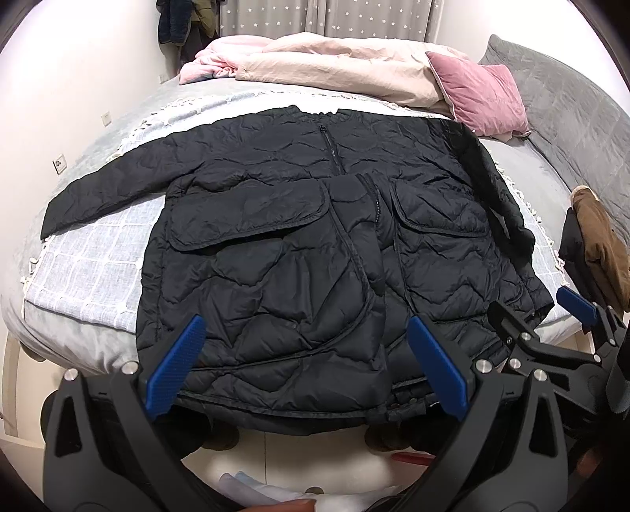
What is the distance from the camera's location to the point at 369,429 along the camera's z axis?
1.215 ft

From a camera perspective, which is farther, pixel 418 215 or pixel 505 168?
pixel 505 168

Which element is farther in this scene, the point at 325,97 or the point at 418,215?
the point at 325,97

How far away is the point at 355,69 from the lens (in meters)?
0.707

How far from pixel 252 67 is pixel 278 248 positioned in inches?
39.13

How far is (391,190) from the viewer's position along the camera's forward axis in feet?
0.792

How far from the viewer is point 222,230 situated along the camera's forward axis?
0.597 feet

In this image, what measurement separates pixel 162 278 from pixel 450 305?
0.825 ft

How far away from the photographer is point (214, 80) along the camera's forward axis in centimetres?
81.1

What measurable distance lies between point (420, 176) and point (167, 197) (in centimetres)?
37.5

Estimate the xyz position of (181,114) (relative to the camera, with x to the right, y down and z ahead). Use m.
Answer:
(-0.345, -0.374, 0.526)

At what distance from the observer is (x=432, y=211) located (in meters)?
0.239

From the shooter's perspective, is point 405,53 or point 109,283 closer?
point 109,283

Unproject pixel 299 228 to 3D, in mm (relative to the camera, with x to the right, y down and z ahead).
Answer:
(-5, -16, 181)

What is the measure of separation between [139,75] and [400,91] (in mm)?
1804

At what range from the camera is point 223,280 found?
16.3 cm

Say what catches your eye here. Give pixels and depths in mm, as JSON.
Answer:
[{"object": "black quilted jacket", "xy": [299, 244], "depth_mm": 171}]

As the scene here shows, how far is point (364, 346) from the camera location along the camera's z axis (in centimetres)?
13.6
